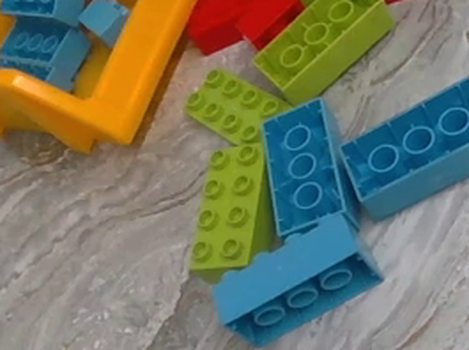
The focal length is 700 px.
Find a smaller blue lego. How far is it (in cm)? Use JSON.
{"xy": [105, 16], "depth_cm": 40.8}
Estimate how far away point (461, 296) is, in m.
0.271
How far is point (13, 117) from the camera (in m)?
0.437
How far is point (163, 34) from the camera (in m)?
0.376
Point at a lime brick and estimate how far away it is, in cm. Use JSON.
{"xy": [345, 20], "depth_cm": 33.0}
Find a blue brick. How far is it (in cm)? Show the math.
Pixel: (321, 267)
Opposite edges: (223, 321), (363, 244)
Size in the image = √((363 − 223)² + (321 − 244)²) = 160 px
True size ≈ 6.4 cm
Distance from the camera = focal length × true size ÷ size in the image = 700 × 6.4 ÷ 160 = 28.0 cm
